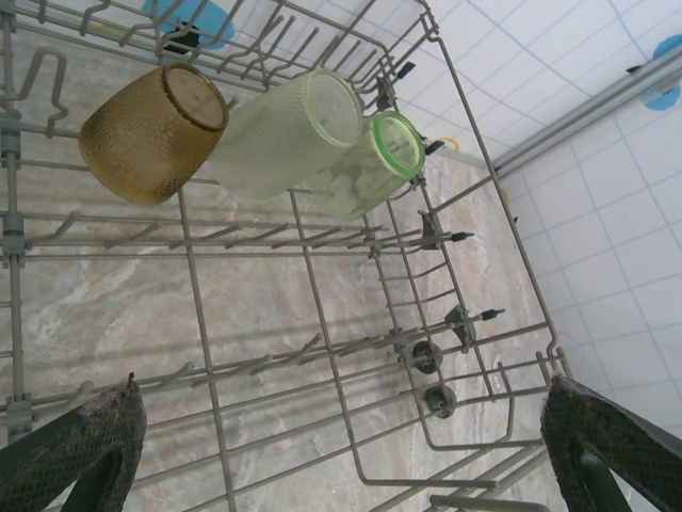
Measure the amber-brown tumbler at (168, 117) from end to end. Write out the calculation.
True size ≈ 9.9 cm
Endpoints: (103, 184), (208, 78)
Size in pixels = sqrt((208 - 103)^2 + (184 - 78)^2) = 149 px
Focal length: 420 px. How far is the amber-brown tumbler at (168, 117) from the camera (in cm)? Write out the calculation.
Distance = focal length * true size / size in pixels = 420 * 9.9 / 149 = 27.9 cm
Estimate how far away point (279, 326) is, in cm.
38.3
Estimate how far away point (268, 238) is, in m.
0.41
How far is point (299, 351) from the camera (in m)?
0.38
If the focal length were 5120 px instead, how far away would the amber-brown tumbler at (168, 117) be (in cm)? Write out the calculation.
Distance = focal length * true size / size in pixels = 5120 * 9.9 / 149 = 340.2 cm
